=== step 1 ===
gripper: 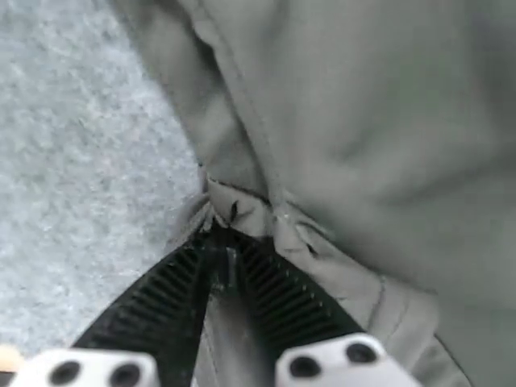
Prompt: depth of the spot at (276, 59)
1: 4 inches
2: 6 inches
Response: 1

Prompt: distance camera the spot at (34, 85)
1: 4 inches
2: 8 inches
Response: 1

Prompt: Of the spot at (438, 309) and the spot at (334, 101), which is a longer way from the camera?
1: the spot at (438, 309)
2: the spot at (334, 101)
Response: 1

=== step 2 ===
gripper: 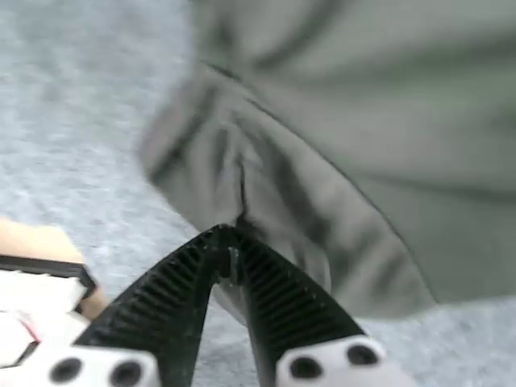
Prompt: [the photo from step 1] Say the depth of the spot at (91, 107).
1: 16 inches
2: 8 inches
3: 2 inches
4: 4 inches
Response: 4

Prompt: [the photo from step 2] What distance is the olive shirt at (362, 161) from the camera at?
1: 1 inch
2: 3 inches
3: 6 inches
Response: 3

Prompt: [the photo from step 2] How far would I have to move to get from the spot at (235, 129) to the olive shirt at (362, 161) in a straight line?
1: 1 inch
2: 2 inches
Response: 2

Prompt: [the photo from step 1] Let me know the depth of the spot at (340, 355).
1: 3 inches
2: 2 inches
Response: 1

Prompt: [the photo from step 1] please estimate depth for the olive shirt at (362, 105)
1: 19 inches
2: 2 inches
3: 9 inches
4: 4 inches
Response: 4

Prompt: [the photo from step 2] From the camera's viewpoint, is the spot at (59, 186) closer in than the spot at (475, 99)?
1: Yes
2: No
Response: 2

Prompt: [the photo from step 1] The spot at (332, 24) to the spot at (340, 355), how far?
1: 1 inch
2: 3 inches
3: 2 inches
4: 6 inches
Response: 2

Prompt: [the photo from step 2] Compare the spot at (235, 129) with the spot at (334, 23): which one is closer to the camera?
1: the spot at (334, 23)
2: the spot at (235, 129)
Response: 1

